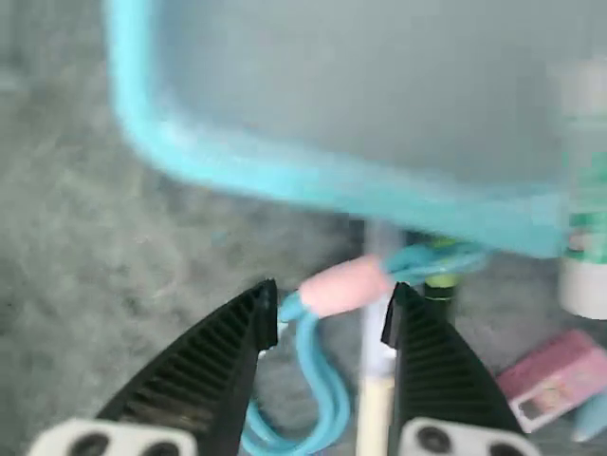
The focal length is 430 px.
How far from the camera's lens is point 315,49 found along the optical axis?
12.9 cm

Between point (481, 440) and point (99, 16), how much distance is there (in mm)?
145

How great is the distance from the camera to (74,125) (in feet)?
0.45

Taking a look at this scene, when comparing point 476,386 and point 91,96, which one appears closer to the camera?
point 476,386

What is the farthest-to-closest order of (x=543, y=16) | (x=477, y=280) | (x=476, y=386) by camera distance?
(x=477, y=280) > (x=543, y=16) > (x=476, y=386)

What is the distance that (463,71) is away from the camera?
13.0cm

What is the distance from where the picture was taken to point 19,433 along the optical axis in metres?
0.19

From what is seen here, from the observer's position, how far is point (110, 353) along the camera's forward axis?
17.1 centimetres

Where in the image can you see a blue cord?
(318,375)

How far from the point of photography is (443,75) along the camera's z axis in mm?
131

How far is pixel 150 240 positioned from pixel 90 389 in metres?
0.08

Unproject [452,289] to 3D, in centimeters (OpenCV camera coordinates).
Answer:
(4.9, 2.1, 14.9)

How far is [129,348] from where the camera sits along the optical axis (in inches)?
6.70

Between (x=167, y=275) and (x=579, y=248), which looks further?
(x=167, y=275)

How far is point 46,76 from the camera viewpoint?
5.21 inches

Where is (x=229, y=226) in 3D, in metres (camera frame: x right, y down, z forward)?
(-0.029, -0.001, 0.150)

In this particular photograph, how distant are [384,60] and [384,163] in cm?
3.2

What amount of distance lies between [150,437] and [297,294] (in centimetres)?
8.9
